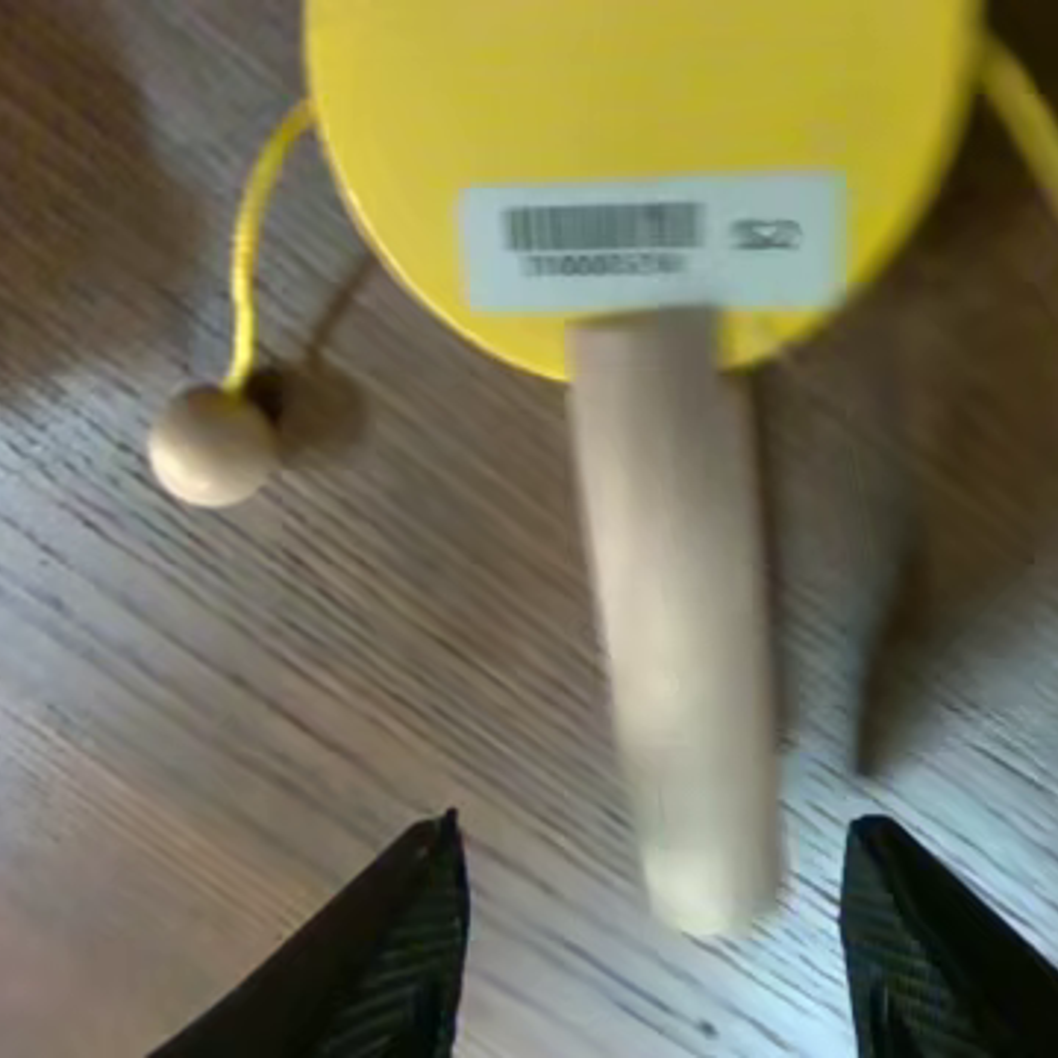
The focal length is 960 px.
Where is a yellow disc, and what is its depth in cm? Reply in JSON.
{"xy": [653, 104], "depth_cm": 6.9}
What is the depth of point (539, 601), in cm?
10.4
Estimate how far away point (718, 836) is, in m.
0.090
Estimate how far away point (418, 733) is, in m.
0.115
